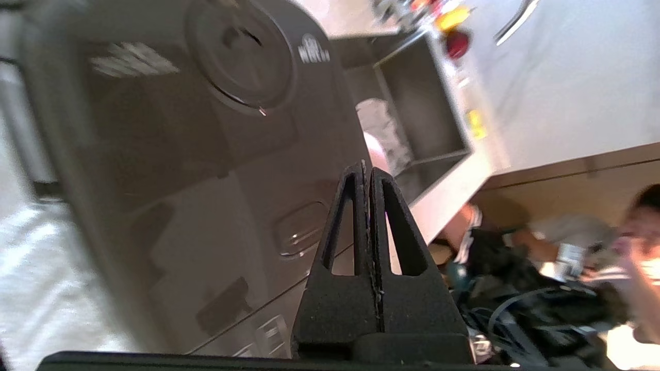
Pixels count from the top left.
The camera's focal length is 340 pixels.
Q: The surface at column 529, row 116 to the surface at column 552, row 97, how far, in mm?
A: 79 mm or so.
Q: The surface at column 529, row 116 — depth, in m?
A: About 1.015 m.
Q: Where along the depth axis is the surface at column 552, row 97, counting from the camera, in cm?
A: Somewhere near 96.1 cm.
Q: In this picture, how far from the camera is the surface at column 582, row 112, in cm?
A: 91.6 cm from the camera.
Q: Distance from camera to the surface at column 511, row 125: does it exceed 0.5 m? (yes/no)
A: Yes.
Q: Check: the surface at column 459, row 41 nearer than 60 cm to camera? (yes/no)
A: No.
